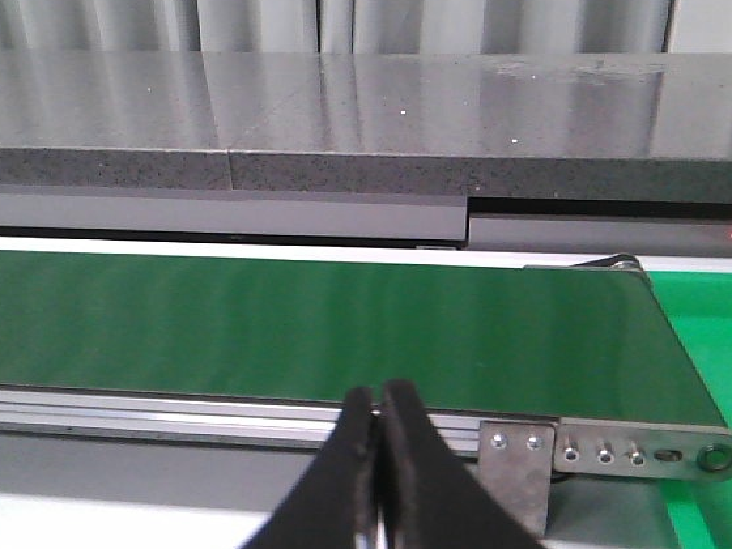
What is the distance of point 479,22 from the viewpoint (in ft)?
3.581

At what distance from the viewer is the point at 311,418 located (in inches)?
12.10

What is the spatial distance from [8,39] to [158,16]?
0.331 m

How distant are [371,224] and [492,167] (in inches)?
4.96

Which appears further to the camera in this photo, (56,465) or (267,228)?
(267,228)

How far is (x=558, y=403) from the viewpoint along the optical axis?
11.85 inches

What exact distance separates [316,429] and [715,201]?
426mm

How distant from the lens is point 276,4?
1.129 metres

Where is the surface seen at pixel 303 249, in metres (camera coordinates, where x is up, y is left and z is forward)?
(0.025, 0.060, 0.626)

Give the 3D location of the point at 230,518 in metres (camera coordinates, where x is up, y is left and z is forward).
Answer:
(-0.125, 0.069, 0.336)

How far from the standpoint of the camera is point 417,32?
116.1cm

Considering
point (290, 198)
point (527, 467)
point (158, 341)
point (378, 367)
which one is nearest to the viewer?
point (527, 467)

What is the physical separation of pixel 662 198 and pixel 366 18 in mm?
729

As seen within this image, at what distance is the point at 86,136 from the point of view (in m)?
0.637

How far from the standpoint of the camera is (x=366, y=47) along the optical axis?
1.147 meters

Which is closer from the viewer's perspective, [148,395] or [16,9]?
[148,395]

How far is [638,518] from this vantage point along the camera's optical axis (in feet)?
1.078

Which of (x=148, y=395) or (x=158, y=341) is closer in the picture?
(x=148, y=395)

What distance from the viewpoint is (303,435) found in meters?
0.311

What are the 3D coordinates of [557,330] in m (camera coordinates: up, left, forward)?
(-0.031, -0.106, 0.356)

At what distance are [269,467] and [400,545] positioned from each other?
1.006ft

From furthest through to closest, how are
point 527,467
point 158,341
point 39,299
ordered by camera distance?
point 39,299 > point 158,341 > point 527,467

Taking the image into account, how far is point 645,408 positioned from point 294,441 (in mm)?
164
